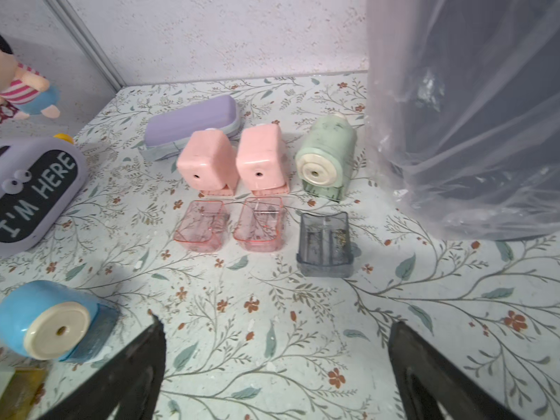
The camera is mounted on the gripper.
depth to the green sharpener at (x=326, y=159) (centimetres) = 24.4
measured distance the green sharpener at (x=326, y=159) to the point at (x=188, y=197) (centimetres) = 23.8
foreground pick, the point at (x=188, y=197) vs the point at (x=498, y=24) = point at (x=498, y=24)
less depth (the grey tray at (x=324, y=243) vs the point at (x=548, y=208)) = point at (x=548, y=208)
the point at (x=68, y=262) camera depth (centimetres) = 35.6
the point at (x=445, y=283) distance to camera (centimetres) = 23.7
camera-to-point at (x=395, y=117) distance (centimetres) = 19.7
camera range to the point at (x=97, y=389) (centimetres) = 6.4
